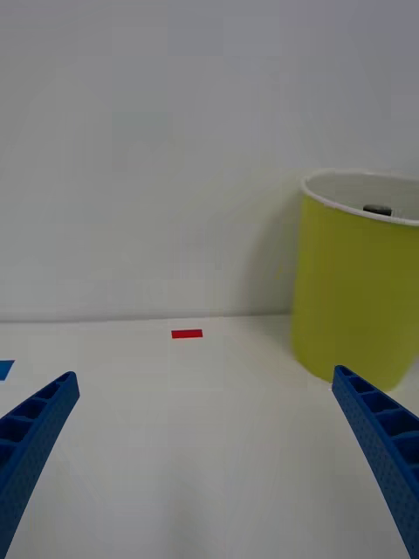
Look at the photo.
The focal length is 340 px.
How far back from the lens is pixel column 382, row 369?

From the look of it, pixel column 382, row 369 is 0.402 m from the camera.

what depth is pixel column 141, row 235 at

Pixel column 141, row 235 has a depth from the camera of 0.460 m.

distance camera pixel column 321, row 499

From the look of it, pixel column 321, row 499 is 0.307 m from the camera.

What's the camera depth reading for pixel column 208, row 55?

The depth at pixel column 208, row 55 is 0.366 m.

